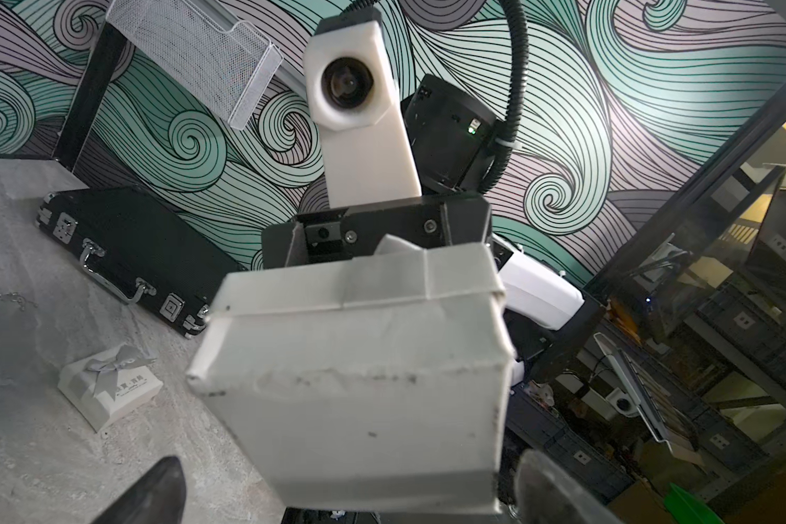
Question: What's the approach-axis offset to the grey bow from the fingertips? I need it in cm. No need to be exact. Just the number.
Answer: 25

